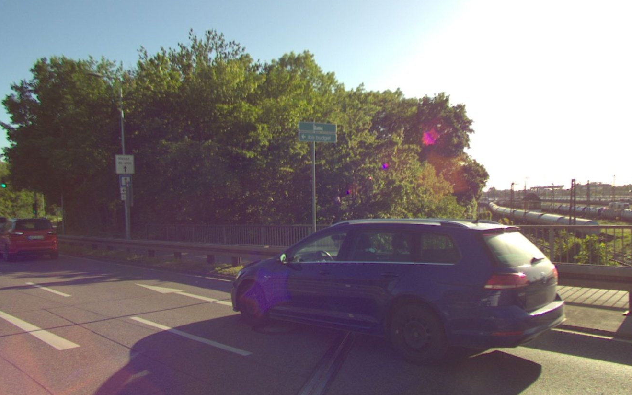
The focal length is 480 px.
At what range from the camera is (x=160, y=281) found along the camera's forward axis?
11871mm

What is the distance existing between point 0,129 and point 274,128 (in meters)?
24.5

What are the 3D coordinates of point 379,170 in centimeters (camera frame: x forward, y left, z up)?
(1998, -263, 106)

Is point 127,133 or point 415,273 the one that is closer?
point 415,273

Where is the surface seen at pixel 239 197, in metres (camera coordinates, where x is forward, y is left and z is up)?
(21.05, 3.40, 0.01)

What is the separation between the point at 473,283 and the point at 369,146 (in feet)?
49.9

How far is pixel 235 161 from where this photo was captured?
21031mm

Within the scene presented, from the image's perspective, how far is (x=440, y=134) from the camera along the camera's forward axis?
51.6 meters

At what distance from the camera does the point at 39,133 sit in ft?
124

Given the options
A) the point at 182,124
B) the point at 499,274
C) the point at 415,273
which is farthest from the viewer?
the point at 182,124

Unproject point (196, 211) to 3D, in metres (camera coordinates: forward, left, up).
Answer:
(21.05, 5.31, -0.61)

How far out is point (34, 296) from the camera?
9430mm

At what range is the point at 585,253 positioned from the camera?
13.2ft

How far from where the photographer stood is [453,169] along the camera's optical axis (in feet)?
168

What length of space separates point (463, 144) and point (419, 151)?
91.2ft

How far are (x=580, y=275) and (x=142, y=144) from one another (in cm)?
2488

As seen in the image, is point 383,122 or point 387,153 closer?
point 387,153

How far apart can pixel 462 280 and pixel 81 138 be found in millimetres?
26313

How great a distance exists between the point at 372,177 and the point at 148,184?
41.0 ft

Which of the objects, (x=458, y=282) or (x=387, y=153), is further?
(x=387, y=153)

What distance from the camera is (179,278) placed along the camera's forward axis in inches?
484

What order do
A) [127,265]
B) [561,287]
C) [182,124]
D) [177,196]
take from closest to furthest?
[561,287] < [127,265] < [177,196] < [182,124]

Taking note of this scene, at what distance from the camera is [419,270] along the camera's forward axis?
191 inches
